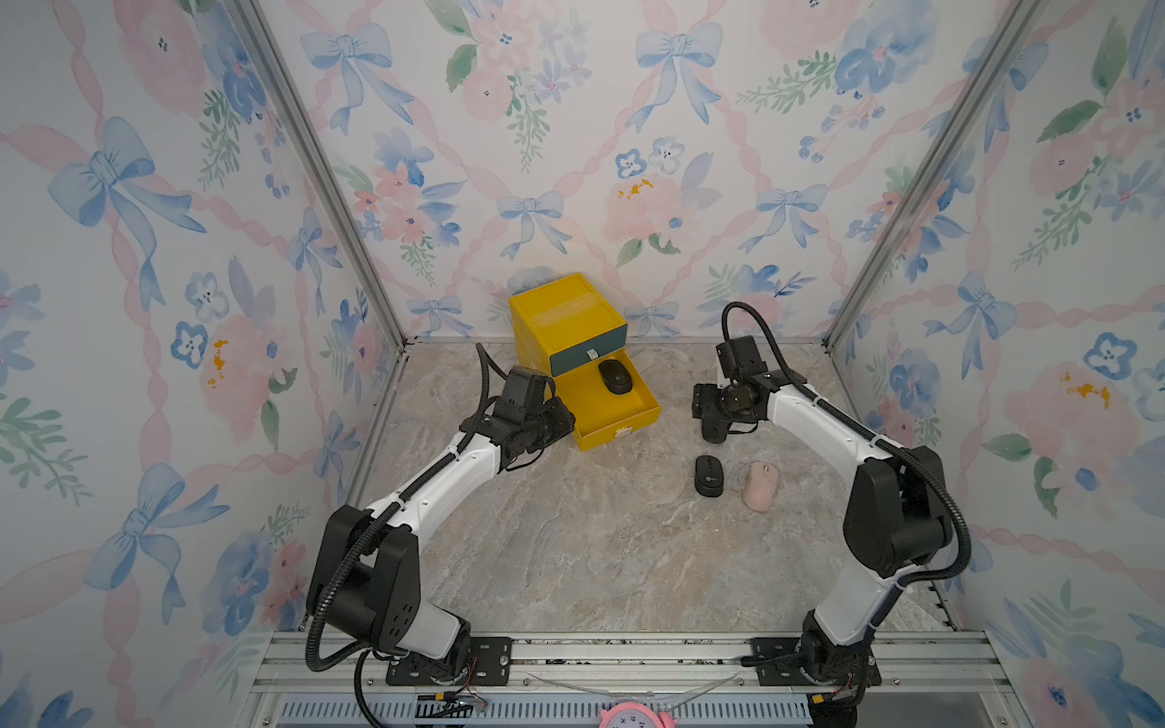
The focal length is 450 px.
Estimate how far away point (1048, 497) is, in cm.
67.2
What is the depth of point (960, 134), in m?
0.825
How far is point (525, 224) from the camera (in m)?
1.014
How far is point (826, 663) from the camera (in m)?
0.665
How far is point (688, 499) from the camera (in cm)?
95.2
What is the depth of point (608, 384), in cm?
102.3
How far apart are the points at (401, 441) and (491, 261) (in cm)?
47.2
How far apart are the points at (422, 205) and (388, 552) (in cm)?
78.8
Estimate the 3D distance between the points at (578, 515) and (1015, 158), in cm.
98.2
